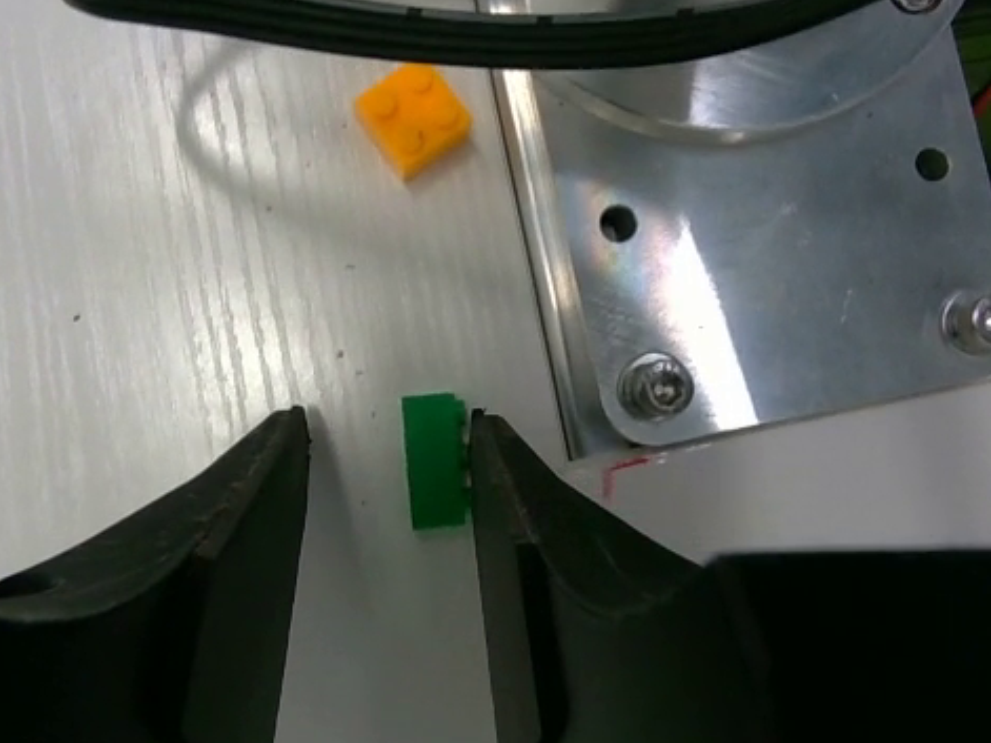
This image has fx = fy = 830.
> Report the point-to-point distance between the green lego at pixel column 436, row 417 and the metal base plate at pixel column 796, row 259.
About 7.0 cm
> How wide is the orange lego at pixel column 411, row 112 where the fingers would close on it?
About 1.7 cm
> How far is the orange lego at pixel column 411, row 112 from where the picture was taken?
About 15.1 cm
